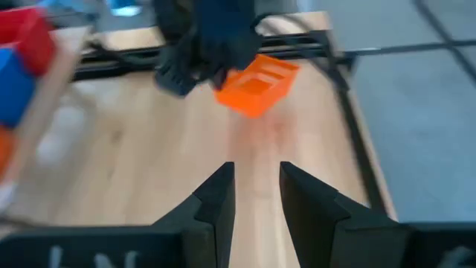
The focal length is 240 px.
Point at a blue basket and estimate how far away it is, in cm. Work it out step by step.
Location: (17, 81)
Edges: (17, 56), (17, 125)
Apparent size = 125 − 56 = 69 px
True size ≈ 11.1 cm
Distance = focal length × true size ÷ apparent size = 240 × 11.1 ÷ 69 = 38.6 cm
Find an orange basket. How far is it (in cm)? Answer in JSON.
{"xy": [7, 138], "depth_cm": 34.4}
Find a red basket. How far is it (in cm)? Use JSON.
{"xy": [22, 36], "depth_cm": 38.6}
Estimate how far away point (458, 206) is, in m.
1.052
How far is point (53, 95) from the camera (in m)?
0.409
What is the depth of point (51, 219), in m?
0.446
